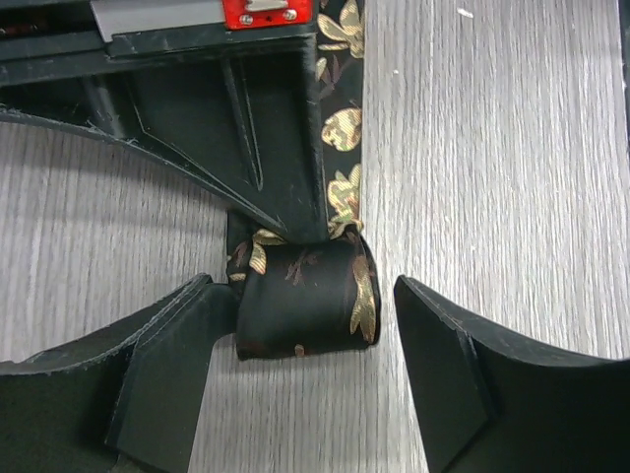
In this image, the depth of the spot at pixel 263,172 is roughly 128 millimetres.
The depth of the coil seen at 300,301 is 134 millimetres.
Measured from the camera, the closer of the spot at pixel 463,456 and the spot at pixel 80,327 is the spot at pixel 463,456.
